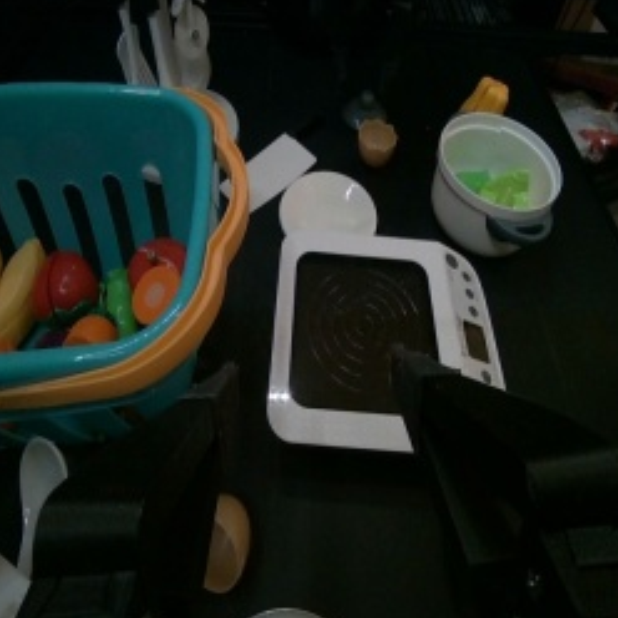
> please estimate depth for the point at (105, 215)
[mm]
Around 335 mm.
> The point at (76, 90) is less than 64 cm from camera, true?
yep
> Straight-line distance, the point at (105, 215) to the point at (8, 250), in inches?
It's about 3.7 in.
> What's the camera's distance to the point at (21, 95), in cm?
It's 27.9 cm away.
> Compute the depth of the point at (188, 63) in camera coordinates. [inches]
About 19.0 in.
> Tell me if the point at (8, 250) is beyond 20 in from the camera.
nope
